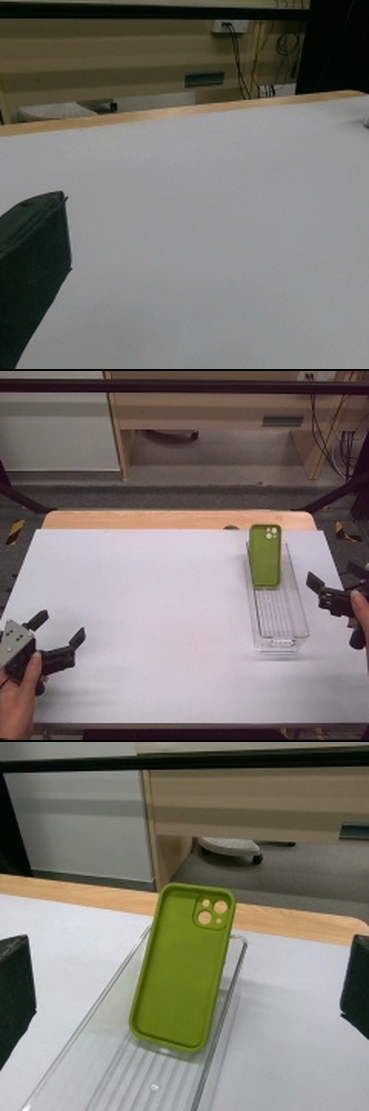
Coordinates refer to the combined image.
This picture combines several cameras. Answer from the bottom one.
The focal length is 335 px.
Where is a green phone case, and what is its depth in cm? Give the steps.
Position in the image: (182, 970)
Edges: (165, 1046), (199, 887)
Span in pixels = sqrt((199 - 165)^2 + (1046 - 887)^2) = 163 px
Actual span: about 15.3 cm
Depth = focal length * actual span / span in pixels = 335 * 15.3 / 163 = 31.4 cm
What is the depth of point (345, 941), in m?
0.43
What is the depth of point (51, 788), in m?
1.61
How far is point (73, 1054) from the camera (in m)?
0.24
